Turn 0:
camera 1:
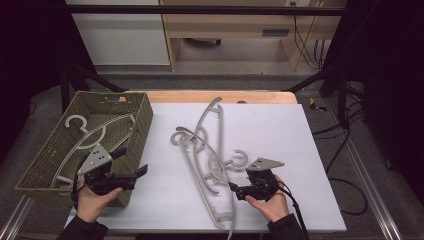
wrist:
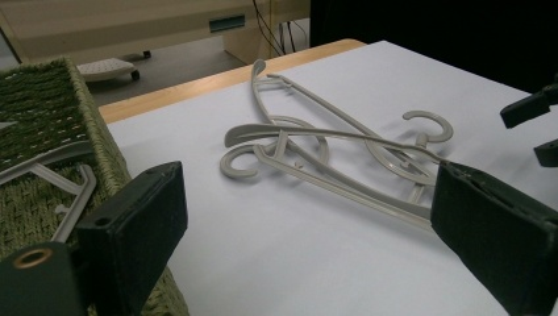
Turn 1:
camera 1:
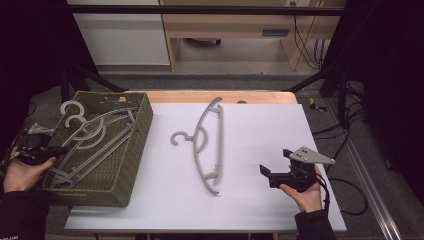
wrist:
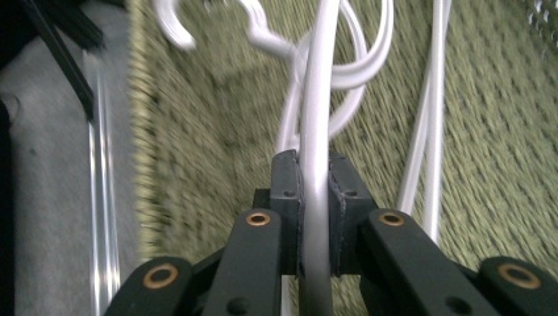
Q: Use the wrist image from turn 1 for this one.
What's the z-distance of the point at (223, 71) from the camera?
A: ~0.246 metres
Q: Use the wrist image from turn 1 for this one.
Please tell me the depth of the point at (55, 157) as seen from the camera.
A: ~0.982 metres
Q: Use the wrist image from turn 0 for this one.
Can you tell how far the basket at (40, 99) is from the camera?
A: ~0.279 metres
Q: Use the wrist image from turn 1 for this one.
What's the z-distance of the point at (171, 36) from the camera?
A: ~0.150 metres
